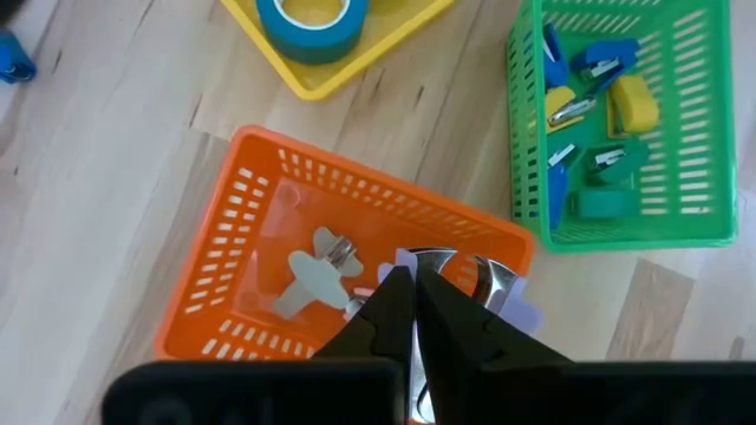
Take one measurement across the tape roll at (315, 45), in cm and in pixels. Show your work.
Real size ≈ 5.1 cm
Opposite edges: (266, 32), (360, 32)
Size in the image = 360 − 266 = 94 px
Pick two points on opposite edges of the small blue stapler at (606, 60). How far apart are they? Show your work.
Real size ≈ 3.8 cm
Opposite edges: (585, 76), (634, 40)
Size in the image = √((634 − 585)² + (76 − 40)²) = 61 px
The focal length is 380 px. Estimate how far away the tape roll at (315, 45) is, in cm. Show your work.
Depth = focal length × real size ÷ size in the image = 380 × 5.1 ÷ 94 = 20.6 cm
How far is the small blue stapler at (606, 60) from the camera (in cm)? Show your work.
Depth = focal length × real size ÷ size in the image = 380 × 3.8 ÷ 61 = 23.7 cm
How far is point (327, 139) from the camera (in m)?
0.233
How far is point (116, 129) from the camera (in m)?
0.217
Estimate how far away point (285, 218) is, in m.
0.227
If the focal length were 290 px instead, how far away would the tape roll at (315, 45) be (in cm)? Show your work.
Depth = focal length × real size ÷ size in the image = 290 × 5.1 ÷ 94 = 15.7 cm
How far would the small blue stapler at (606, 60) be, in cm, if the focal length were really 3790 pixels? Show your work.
Depth = focal length × real size ÷ size in the image = 3790 × 3.8 ÷ 61 = 236.1 cm
